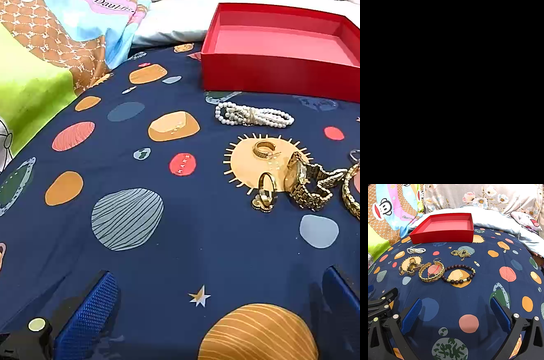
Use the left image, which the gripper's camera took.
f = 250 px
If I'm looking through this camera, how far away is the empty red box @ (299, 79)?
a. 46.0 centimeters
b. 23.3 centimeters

b

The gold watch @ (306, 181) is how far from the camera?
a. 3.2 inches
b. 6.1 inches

b

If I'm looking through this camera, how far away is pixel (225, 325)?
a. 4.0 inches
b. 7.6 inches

a

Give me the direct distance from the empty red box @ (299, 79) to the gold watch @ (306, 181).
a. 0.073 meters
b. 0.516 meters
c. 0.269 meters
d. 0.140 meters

d

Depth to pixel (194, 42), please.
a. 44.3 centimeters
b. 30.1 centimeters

a

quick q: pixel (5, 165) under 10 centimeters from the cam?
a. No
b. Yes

a

